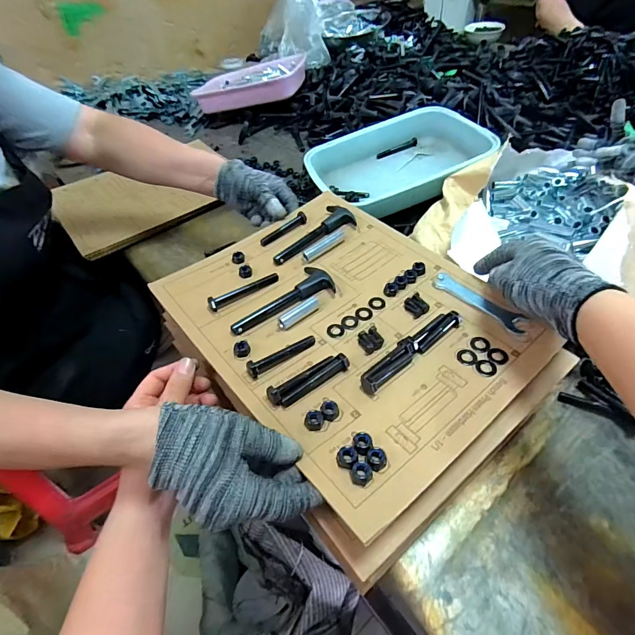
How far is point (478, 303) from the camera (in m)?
0.417
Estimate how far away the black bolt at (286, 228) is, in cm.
53.3
